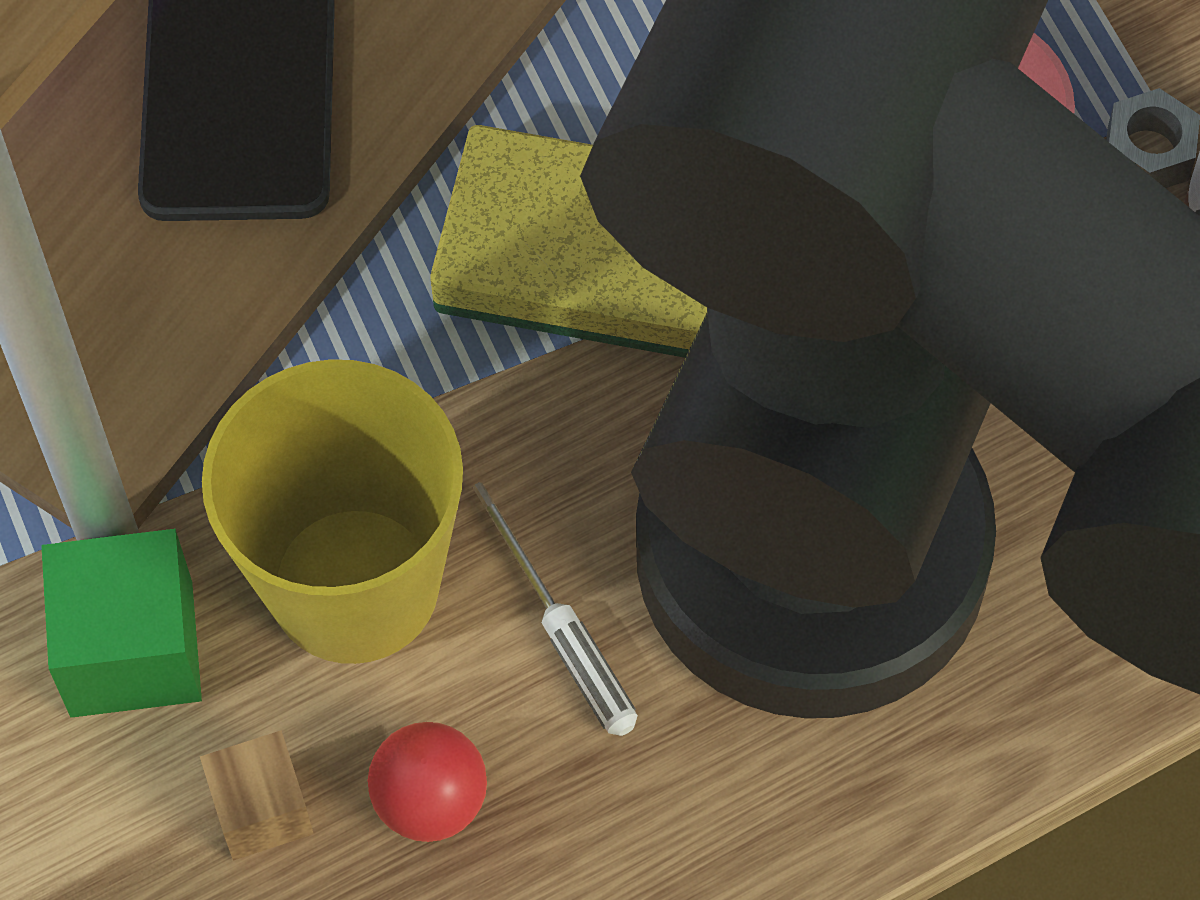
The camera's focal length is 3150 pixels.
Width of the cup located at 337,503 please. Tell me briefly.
Close to 8.4 centimeters.

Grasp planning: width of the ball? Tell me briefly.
Approximately 3.9 centimeters.

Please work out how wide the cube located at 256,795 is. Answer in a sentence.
That'd be about 2.8 centimeters.

